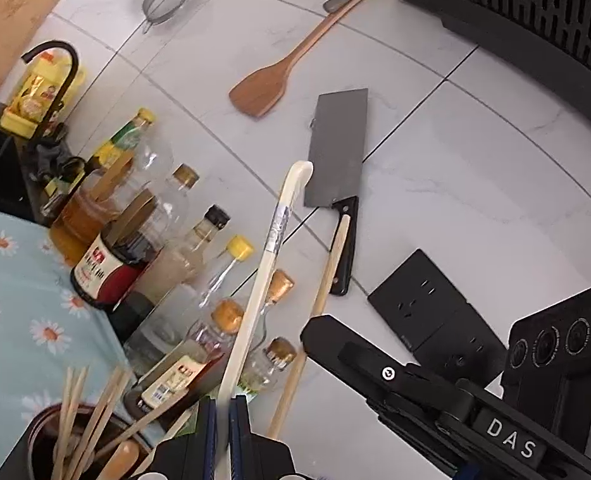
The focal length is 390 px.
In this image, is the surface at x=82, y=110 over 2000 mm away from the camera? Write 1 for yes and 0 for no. 0
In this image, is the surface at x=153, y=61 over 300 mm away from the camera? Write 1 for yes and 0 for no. 1
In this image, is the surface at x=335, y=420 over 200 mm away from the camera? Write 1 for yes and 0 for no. 1
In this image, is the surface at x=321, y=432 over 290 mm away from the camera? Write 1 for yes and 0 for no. 1
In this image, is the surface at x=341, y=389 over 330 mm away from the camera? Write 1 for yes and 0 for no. 1
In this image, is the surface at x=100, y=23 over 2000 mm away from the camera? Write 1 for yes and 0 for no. 0
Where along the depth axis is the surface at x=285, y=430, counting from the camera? 460 mm.
